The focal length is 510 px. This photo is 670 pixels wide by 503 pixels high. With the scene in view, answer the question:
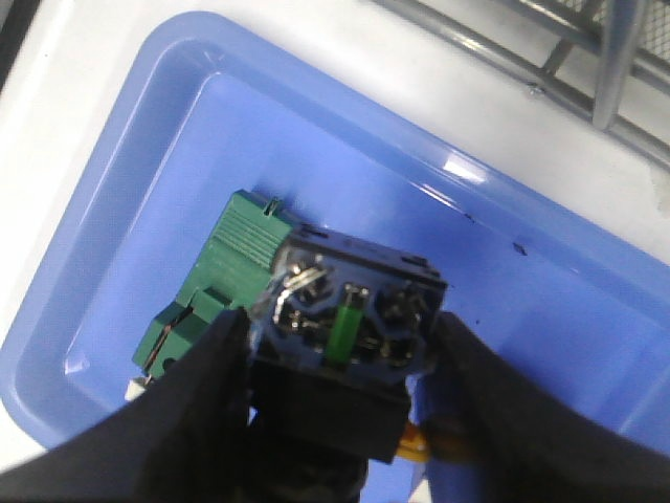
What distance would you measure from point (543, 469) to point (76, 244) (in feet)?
0.907

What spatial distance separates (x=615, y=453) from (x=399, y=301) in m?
0.049

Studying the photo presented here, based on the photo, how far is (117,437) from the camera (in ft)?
0.226

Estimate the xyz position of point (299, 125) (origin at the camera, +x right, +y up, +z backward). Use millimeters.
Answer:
(-20, 57, -282)

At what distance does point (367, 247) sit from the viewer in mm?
118

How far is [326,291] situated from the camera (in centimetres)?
10.7

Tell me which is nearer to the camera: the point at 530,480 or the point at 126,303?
the point at 530,480

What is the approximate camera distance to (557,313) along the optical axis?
0.260 m

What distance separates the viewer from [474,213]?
0.259 meters

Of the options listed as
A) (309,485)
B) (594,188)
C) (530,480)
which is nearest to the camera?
(530,480)

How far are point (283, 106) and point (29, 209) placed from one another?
0.173 metres

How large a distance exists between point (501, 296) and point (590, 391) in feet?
0.207

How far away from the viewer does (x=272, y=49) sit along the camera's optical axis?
0.253 metres

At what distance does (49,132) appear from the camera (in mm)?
314

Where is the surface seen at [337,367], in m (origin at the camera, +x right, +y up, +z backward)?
(0.000, -0.028, -0.105)

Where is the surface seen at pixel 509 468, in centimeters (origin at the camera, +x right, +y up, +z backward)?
(2.3, -3.3, -7.0)

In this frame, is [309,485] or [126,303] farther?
[126,303]

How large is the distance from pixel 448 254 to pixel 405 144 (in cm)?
6.5

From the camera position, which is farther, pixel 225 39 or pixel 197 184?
pixel 197 184

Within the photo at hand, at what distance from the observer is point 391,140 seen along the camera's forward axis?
24.5cm

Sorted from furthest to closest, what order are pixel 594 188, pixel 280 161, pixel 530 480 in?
pixel 280 161 → pixel 594 188 → pixel 530 480

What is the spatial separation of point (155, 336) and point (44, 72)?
181 millimetres

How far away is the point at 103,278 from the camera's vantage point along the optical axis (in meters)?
0.308
